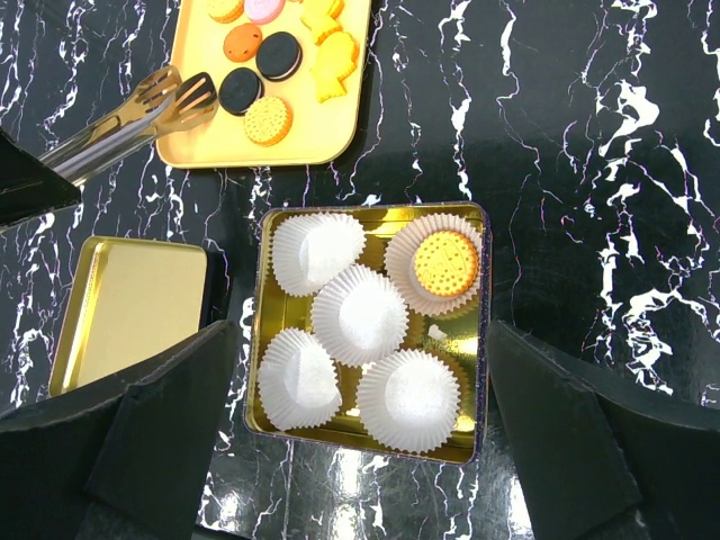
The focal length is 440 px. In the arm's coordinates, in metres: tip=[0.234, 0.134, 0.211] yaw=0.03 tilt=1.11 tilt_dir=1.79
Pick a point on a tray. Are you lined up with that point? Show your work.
Tray: pixel (191, 152)
Spot straight below the gripper: (457, 349)
Gap right in the picture: about -0.255 m
Gap up in the picture: about 0.203 m
Picture right, in the arm's axes = (cos(yaw), sin(yaw)) = (cos(0.03), sin(0.03)) = (1.000, 0.030)
Picture up, in the arm's axes = (-sin(yaw), cos(yaw)) = (-0.030, 1.000)
Move = gap right * picture right + gap up * picture up = -0.255 * (1.000, 0.030) + 0.203 * (-0.030, 1.000) = (-0.261, 0.195) m
New position = tip + move = (0.234, 0.134) + (-0.261, 0.195) = (-0.027, 0.329) m
Length of the move = sqrt((-0.261)^2 + 0.195^2) = 0.326 m
Lined up (within 0.02 m)? 0.326 >= 0.02, so no
